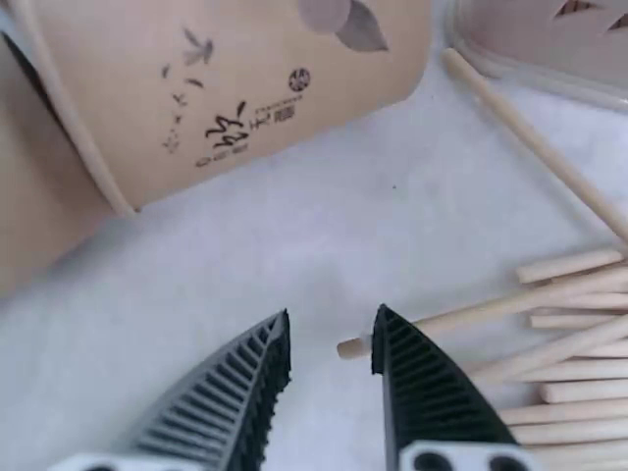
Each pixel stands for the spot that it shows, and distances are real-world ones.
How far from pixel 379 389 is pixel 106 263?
0.281 ft

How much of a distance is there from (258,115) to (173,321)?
6.7 cm

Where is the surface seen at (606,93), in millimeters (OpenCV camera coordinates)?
(93, -42, 136)

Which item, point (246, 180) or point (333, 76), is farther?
point (246, 180)

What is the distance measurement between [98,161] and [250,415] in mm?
57

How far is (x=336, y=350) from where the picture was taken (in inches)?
5.06

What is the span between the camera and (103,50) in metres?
0.074

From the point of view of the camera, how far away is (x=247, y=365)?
0.099 m

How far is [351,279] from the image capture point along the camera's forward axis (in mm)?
130

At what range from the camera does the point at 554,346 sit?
0.411 ft

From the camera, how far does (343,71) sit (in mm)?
94

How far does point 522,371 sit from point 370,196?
0.210ft

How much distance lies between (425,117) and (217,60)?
75 millimetres

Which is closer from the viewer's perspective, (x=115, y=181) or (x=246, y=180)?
(x=115, y=181)

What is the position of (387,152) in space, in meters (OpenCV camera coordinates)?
(0.025, -0.023, 0.133)

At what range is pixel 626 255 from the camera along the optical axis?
0.131 m

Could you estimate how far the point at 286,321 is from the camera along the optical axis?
0.122 metres

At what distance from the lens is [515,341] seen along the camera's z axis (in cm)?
13.0

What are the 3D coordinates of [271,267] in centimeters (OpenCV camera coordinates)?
(-0.9, 1.1, 12.9)

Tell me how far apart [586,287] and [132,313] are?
0.419 feet
